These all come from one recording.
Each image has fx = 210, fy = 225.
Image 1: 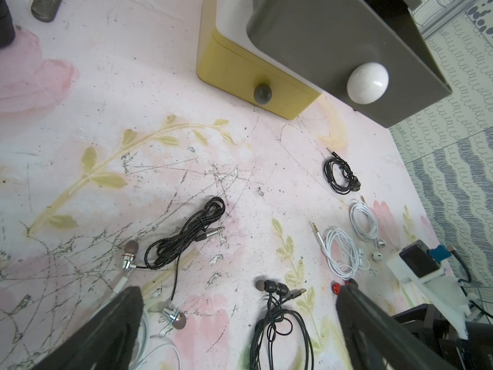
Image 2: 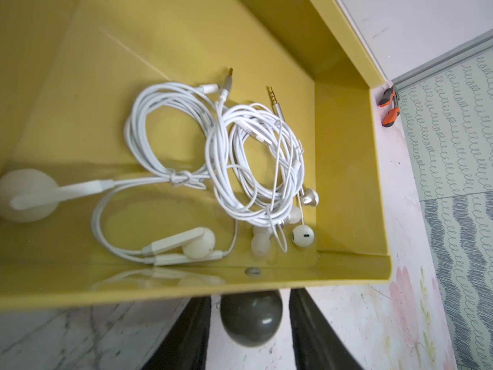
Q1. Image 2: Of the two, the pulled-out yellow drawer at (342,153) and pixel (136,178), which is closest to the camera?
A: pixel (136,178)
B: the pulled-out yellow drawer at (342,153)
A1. A

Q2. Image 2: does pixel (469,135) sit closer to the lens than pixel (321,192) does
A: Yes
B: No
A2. B

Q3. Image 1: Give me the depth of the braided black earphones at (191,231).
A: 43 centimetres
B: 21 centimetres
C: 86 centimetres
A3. B

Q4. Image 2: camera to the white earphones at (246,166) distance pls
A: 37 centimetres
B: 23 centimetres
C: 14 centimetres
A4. C

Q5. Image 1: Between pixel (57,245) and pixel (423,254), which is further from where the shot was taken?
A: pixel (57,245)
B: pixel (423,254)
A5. B

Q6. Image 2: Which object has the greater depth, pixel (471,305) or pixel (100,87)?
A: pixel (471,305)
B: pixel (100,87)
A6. A

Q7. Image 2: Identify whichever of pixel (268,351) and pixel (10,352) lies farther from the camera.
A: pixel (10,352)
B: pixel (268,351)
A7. B

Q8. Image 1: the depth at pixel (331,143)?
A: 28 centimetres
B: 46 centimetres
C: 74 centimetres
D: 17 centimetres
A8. B

